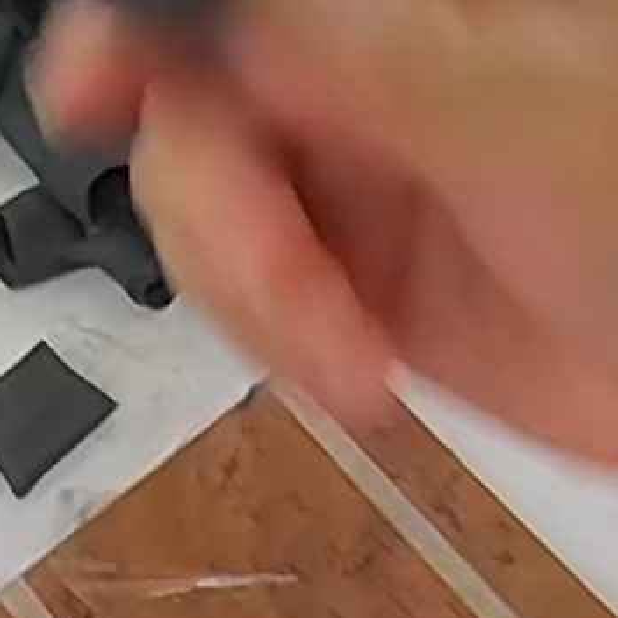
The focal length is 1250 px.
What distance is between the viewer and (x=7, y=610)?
1.232 ft

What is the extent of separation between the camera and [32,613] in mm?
376

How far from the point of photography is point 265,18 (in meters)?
0.150

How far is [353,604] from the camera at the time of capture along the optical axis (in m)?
0.389

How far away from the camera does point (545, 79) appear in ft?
0.518

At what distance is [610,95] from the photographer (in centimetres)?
16.0

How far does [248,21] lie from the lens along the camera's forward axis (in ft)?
0.493

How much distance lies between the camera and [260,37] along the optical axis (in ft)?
0.495

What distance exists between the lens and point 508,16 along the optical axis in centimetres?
16.5
